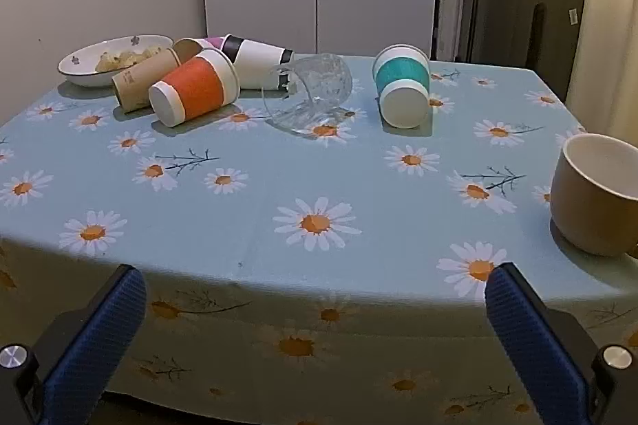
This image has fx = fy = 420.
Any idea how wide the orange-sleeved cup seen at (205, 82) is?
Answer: 6.5 cm
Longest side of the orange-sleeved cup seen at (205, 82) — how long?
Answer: 10.7 cm
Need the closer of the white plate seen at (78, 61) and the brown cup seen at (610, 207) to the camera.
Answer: the brown cup
